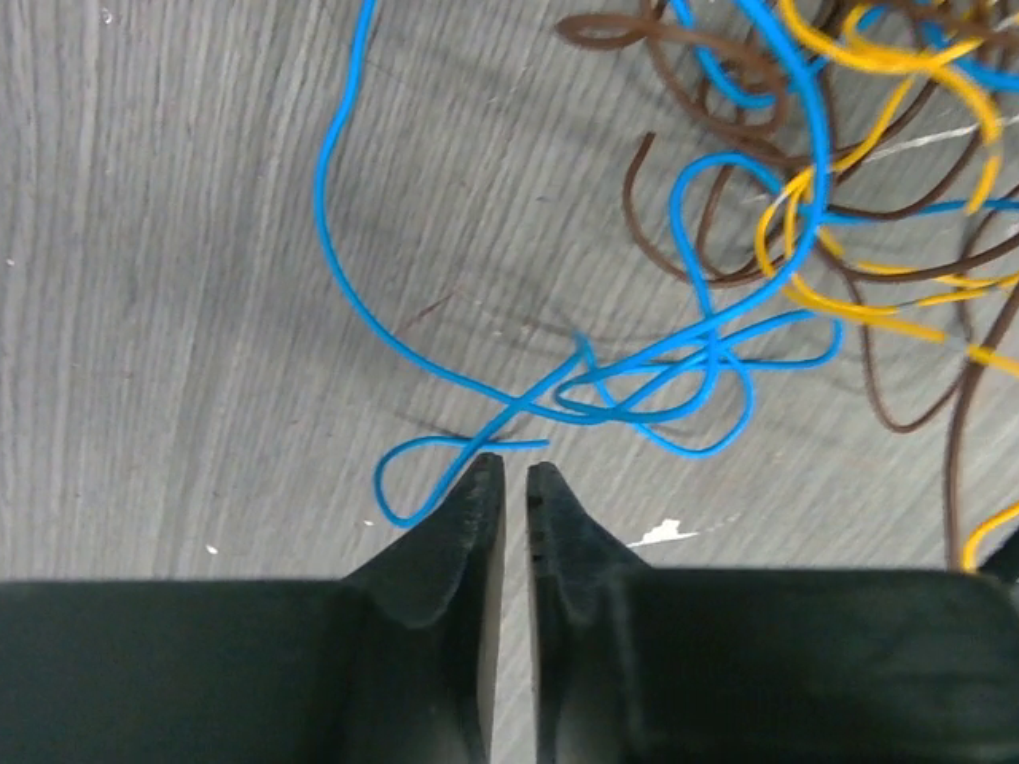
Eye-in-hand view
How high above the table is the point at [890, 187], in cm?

0.0

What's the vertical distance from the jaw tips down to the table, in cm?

2.7

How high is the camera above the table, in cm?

14.7

